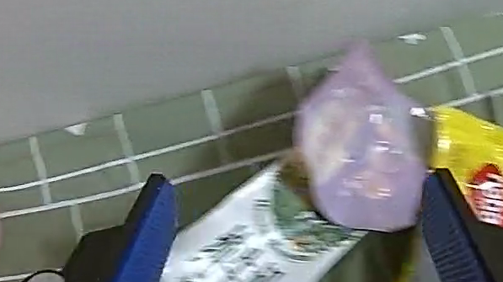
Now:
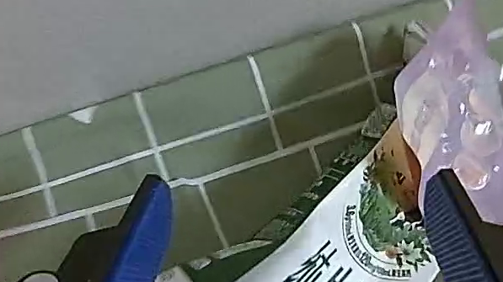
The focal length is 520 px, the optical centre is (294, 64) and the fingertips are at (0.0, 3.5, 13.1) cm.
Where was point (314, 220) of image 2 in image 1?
[230, 207]
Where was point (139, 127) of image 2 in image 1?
[118, 141]
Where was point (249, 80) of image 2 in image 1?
[205, 108]
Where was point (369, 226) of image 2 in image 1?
[280, 218]
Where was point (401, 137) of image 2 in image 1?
[304, 151]
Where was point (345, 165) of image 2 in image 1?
[262, 169]
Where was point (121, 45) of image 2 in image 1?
[104, 76]
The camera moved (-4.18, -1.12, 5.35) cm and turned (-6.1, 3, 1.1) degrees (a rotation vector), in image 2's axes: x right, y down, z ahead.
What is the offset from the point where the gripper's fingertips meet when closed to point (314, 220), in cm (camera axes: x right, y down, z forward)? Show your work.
In image 1: (230, 207)
Lens distortion: small
Corrected for the turn = (230, 207) rotated by (6.1, -3, -1.1) degrees = (206, 151)
Parallax in x = 206 - 314 = -108 px
Pixels from centre = 206 - 294 = -88 px
Depth = (focal length · move right - pixels from centre · move ahead) / parallax = (520 · (-4.18) - (-88) · 5.35) / (-108) = (-2173.6 - (-470.8)) / (-108) = -1702.8 / (-108) = 15.8 cm
Right of the camera = (x - centre x) · depth / focal length = (314 - 294) · 15.8 / 520 = 0.6 cm
Down from the camera = (y - centre y) · depth / focal length = (220 - 64) · 15.8 / 520 = 4.7 cm
From the fingertips = (right, down, depth) - fingertips = (0.6, 4.7, 15.8) - (0.0, 3.5, 13.1) = (0.6, 1.2, 2.7) cm
If I closed now, would that point be between the fingertips? no
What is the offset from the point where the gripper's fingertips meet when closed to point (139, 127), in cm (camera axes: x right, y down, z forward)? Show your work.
In image 1: (118, 141)
Lens distortion: too large to triangulate
Depth ≈ 20.1 cm
Right of the camera ≈ -6.2 cm
Down from the camera ≈ 2.5 cm
From the fingertips = (right, down, depth) - fingertips = (-6.2, 2.5, 20.1) - (0.0, 3.5, 13.1) = (-6.2, -1.0, 7.0) cm
If I closed now, would that point be between the fingertips? no
